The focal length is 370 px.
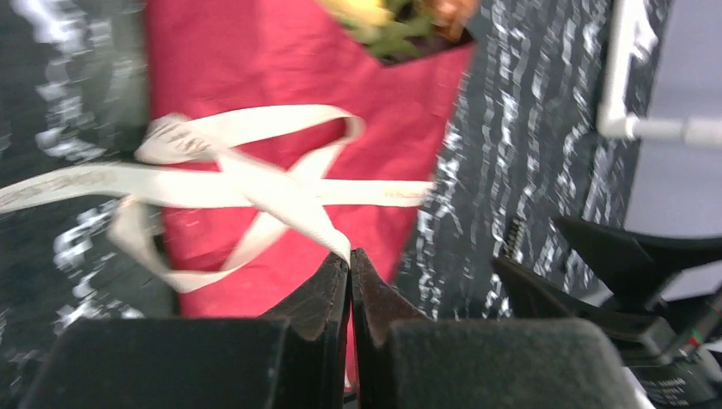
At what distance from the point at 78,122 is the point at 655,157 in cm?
84.4

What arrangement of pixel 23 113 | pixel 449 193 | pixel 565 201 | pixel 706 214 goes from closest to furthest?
pixel 23 113 < pixel 449 193 < pixel 565 201 < pixel 706 214

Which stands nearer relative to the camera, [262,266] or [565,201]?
[262,266]

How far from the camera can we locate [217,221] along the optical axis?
272mm

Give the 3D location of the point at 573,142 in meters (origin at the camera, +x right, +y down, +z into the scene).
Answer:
(0.321, -0.094, 0.563)

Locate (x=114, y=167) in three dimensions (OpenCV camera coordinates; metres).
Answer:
(-0.163, -0.025, 0.241)

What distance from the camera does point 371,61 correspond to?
289 millimetres

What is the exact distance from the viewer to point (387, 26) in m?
0.30

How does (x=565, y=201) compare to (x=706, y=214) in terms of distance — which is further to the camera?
(x=706, y=214)

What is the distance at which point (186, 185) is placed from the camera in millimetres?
251

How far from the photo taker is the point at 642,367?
218mm

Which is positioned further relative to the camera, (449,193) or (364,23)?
(449,193)

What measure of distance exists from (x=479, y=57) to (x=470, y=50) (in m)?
0.10

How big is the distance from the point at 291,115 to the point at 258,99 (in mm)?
27

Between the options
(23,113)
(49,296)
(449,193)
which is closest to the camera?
(23,113)

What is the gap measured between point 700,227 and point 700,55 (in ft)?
0.94

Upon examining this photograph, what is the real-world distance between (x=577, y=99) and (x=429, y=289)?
35.4cm

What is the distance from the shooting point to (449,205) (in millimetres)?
446

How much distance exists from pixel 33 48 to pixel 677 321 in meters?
0.42

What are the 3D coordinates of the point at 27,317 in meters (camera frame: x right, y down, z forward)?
(-0.228, 0.077, 0.246)

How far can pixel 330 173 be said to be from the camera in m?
0.31

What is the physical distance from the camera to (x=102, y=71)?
0.24 m

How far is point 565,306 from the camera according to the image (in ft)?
0.83
